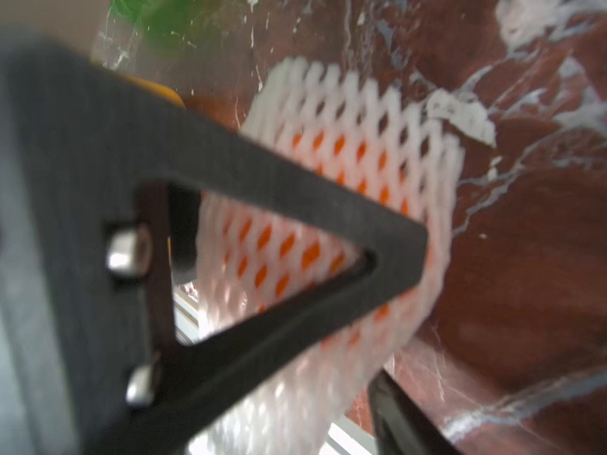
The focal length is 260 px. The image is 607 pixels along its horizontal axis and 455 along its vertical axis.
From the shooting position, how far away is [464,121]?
98 mm

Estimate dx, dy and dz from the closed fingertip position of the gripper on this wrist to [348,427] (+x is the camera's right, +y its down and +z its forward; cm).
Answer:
(3.4, 5.6, 5.5)

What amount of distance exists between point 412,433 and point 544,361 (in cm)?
6.1

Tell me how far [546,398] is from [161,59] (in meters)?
0.315

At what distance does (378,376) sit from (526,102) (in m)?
0.094

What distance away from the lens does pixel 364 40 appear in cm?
11.4

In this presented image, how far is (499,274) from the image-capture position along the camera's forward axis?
9.8 cm

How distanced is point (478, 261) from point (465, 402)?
55 millimetres

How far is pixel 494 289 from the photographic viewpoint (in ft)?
0.327

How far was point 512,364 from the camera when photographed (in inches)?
3.91

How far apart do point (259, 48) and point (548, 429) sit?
0.670 ft

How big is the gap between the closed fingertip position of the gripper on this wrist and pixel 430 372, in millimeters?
68

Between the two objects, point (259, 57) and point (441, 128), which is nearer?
point (441, 128)

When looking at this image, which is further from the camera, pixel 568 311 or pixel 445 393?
pixel 445 393

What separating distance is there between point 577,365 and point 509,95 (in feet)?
0.272

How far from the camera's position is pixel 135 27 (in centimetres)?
24.5

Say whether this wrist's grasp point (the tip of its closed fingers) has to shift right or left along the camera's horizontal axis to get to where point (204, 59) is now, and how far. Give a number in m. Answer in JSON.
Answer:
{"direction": "left", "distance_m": 0.065}

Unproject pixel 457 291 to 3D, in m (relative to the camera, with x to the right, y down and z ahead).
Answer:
(0.060, 0.023, 0.107)

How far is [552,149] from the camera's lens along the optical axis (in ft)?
0.282

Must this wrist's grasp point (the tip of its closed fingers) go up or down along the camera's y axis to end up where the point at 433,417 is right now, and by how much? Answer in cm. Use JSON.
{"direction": "down", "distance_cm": 2.7}

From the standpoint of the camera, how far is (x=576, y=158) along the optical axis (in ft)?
0.274

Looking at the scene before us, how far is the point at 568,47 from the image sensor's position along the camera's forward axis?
81 mm

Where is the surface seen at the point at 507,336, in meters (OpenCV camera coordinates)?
(0.072, 0.037, 0.099)

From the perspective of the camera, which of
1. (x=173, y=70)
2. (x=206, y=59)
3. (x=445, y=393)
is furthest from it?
(x=173, y=70)

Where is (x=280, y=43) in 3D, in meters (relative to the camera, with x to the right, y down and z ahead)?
(-0.013, -0.094, 0.141)

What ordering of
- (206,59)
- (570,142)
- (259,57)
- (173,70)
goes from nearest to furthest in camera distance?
(570,142) < (259,57) < (206,59) < (173,70)

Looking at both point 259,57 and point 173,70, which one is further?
point 173,70
